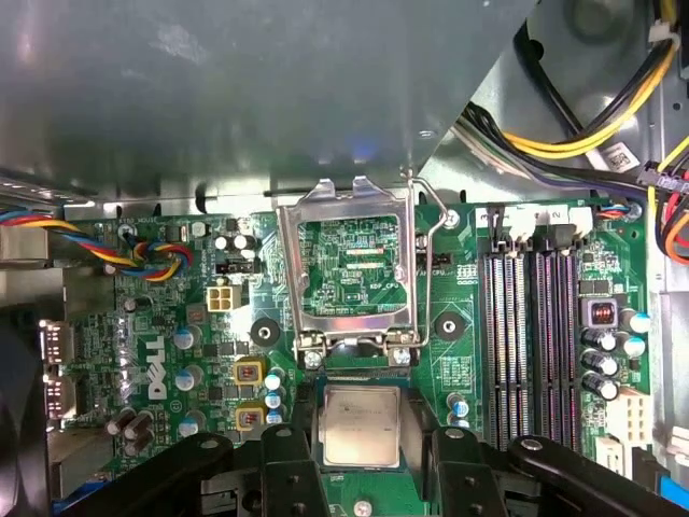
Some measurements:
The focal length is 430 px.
Relative to the camera, pixel (361, 75) sits at a depth of 7.0 cm.
The distance between the lens and pixel (429, 416) is 12.9 cm.
Pixel (200, 323) sits 17.4 cm from the camera.
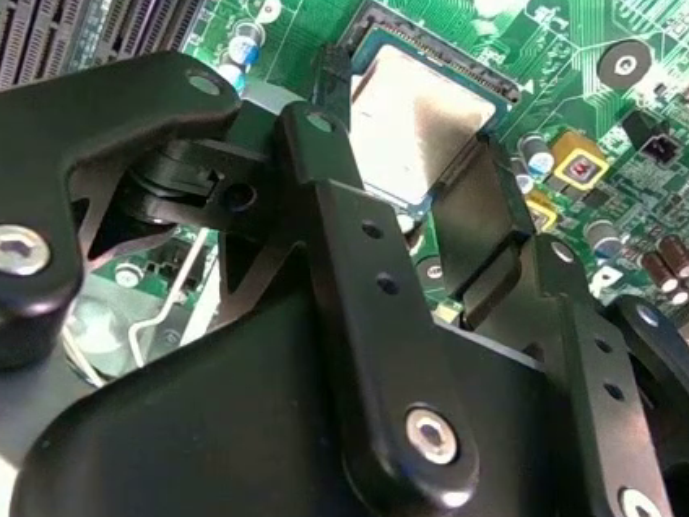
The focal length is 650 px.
Relative to the camera, pixel (208, 391) sits at a depth of 6.6 cm.
The distance between the lens and pixel (325, 38) is 13.9 cm.
Pixel (195, 103) sits 10.1 cm from the camera.
